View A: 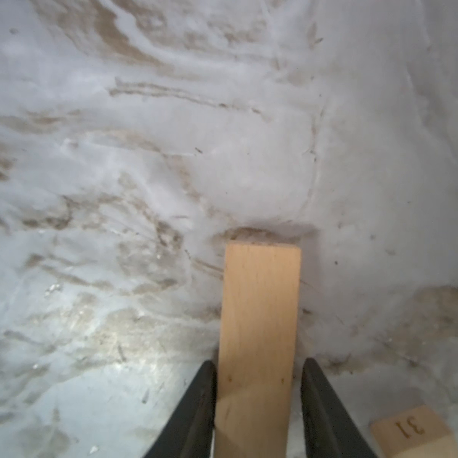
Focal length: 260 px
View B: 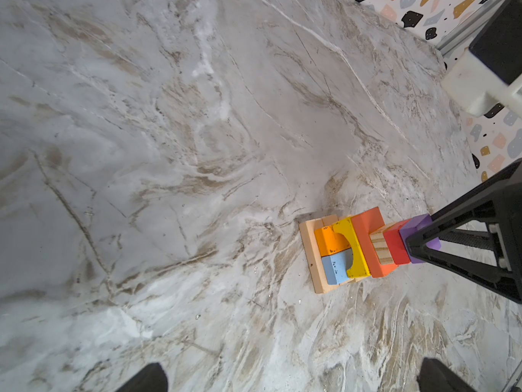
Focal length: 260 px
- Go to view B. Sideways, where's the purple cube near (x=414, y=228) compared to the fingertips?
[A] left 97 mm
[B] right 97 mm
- [B] right 97 mm
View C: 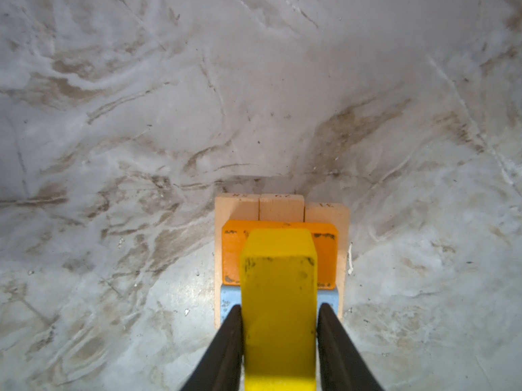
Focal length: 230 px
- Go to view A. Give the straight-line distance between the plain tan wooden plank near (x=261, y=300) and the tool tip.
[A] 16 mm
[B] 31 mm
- [B] 31 mm
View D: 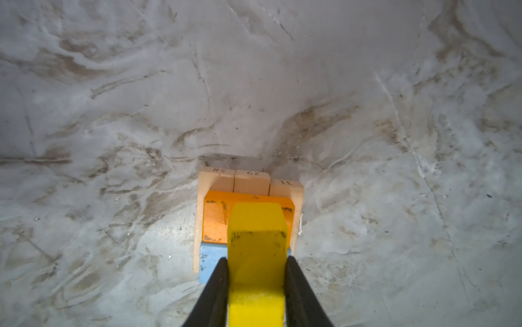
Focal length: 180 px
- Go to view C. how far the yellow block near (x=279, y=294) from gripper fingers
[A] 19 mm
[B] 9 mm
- [A] 19 mm
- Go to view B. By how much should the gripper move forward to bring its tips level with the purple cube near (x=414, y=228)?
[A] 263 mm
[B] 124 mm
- [B] 124 mm
